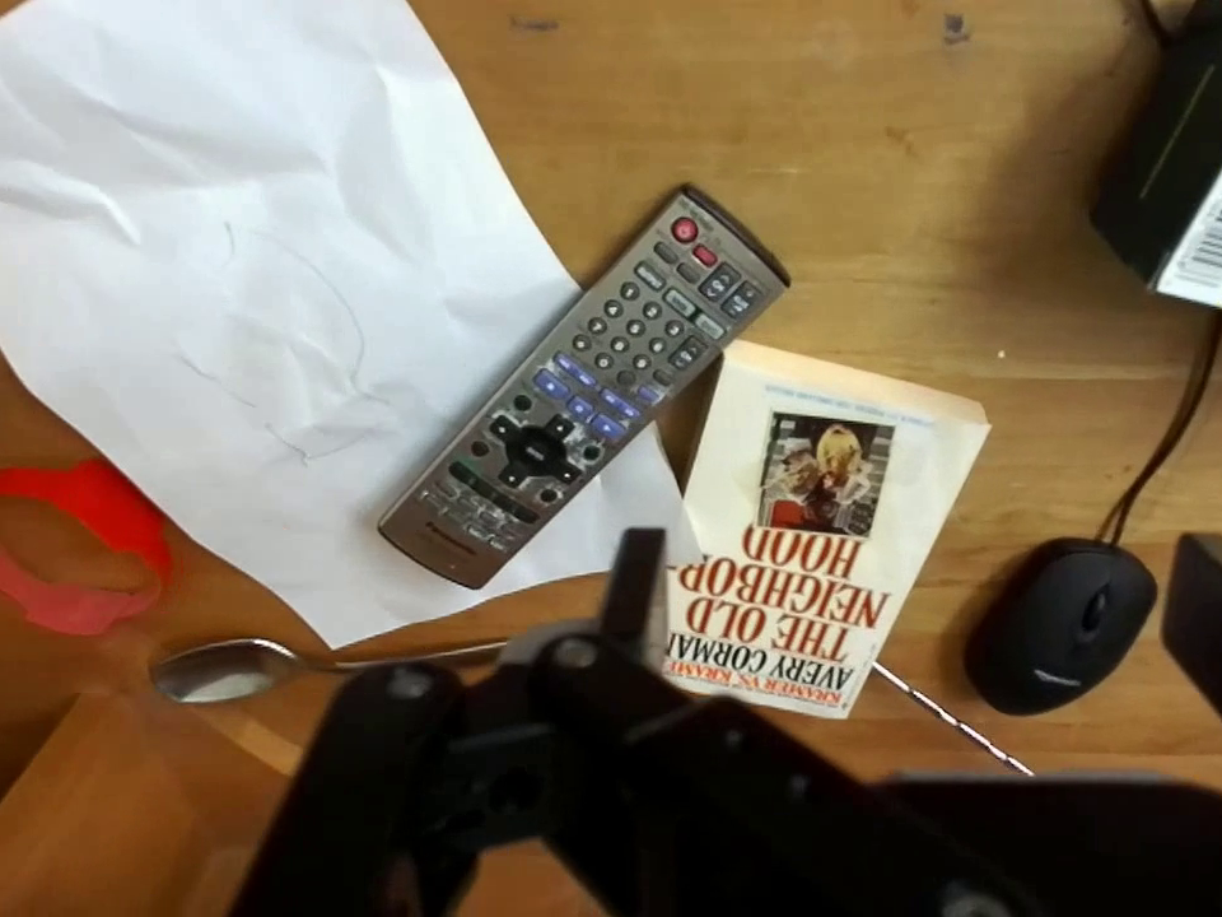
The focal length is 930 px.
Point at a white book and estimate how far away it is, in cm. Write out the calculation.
Position in the image: (822, 535)
Edge pixels: (684, 499), (919, 574)
Span in pixels = √((919 - 684)² + (574 - 499)²) = 247 px
Physical span ≈ 10.5 cm
Distance = focal length · physical span / span in pixels = 930 · 10.5 / 247 = 39.5 cm
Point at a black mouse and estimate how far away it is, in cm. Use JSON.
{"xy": [1063, 627], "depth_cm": 40.7}
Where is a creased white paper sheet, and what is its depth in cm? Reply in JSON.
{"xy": [234, 228], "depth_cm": 32.7}
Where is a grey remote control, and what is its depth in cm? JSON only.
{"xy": [584, 389], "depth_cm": 34.5}
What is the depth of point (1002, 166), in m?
0.311
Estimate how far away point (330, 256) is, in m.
0.331
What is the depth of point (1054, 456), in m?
0.382
